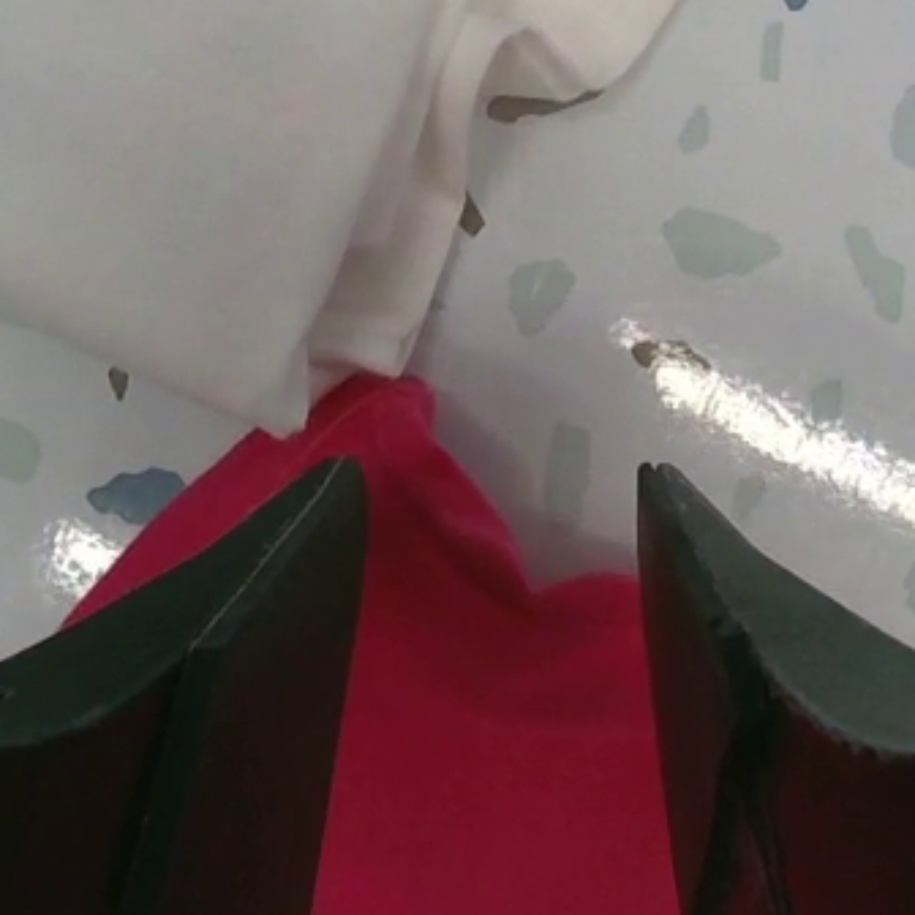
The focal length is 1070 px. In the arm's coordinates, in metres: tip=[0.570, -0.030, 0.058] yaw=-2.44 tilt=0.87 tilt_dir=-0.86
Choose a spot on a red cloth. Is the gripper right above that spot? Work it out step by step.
Red cloth: pixel (499, 810)
Going straight down, the gripper lands at: (507, 452)
Gap right in the picture ≈ -0.001 m
Gap up in the picture ≈ -0.063 m
Picture right, in the arm's axes = (cos(yaw), sin(yaw)) = (cos(-2.44), sin(-2.44)) = (-0.764, -0.645)
Picture up, in the arm's axes = (-sin(yaw), cos(yaw)) = (0.645, -0.764)
Move = gap right × picture right + gap up × picture up = -0.001 × (-0.764, -0.645) + (-0.063) × (0.645, -0.764) = (-0.040, 0.049) m
Target = tip + move = (0.570, -0.030) + (-0.040, 0.049) = (0.530, 0.019) m
Length of the move = √((-0.040)² + 0.049²) = 0.063 m
Lined up (within 0.02 m)? 0.063 ≥ 0.02, so no
